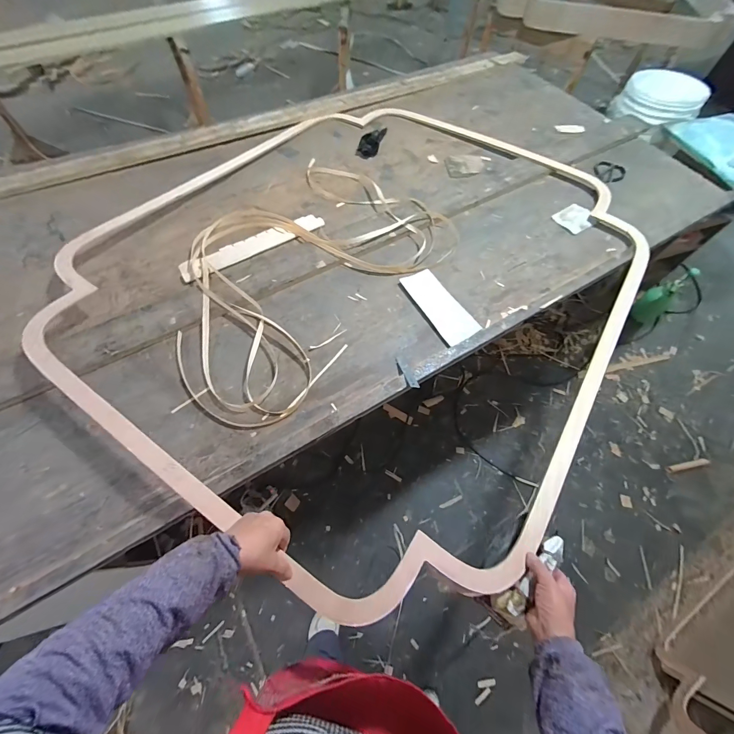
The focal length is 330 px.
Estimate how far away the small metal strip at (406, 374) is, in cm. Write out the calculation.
Edge pixels: (399, 357), (415, 388)
True size ≈ 8.0 cm
Apparent size = sqrt((415 - 399)^2 + (388 - 357)^2) = 35 px
Depth = focal length * true size / apparent size = 330 * 8.0 / 35 = 75.4 cm
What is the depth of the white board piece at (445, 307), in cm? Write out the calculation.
Edge pixels: (415, 273), (466, 339)
True size ≈ 21.4 cm
Apparent size = sqrt((466 - 415)^2 + (339 - 273)^2) = 83 px
Depth = focal length * true size / apparent size = 330 * 21.4 / 83 = 85.1 cm
